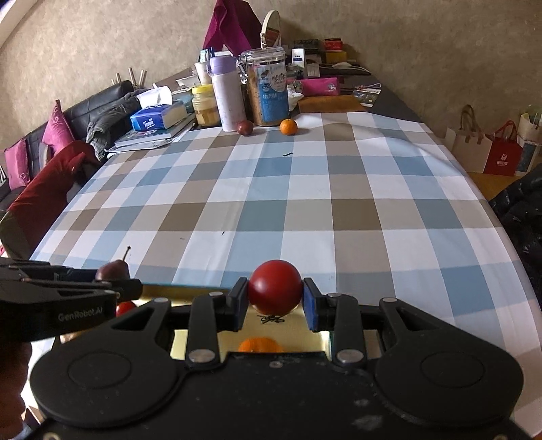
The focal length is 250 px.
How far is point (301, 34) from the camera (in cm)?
126.8
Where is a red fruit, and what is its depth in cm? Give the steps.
Location: (275, 286)
Edge pixels: (275, 260), (275, 315)
Span in pixels = 315 - 260 = 55 px
Real span ≈ 3.1 cm
Distance from the camera = focal length * real span / span in pixels = 250 * 3.1 / 55 = 14.1 cm
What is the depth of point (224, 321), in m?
0.095
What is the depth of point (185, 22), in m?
1.237
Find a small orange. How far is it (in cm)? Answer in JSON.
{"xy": [288, 127], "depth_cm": 52.2}
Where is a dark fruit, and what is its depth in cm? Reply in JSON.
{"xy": [245, 127], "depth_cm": 54.4}
